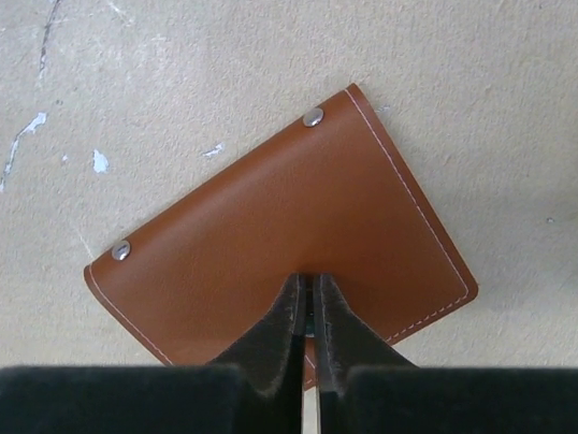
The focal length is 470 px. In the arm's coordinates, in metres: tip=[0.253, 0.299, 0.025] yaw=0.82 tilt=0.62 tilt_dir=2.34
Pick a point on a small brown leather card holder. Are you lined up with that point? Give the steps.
Small brown leather card holder: pixel (317, 208)
Going straight down, the gripper lands at: (308, 267)
Error right in the picture ≈ 0.002 m
Error up in the picture ≈ 0.023 m
Picture right, in the arm's axes = (cos(yaw), sin(yaw)) = (cos(0.82), sin(0.82)) = (0.682, 0.731)
Picture up, in the arm's axes = (-sin(yaw), cos(yaw)) = (-0.731, 0.682)
Move = error right · picture right + error up · picture up = 0.002 · (0.682, 0.731) + 0.023 · (-0.731, 0.682) = (-0.015, 0.017) m
Target = tip + move = (0.253, 0.299) + (-0.015, 0.017) = (0.238, 0.316) m
Length of the move = √((-0.015)² + 0.017²) = 0.023 m
Lined up (within 0.02 m)? 0.023 ≥ 0.02, so no
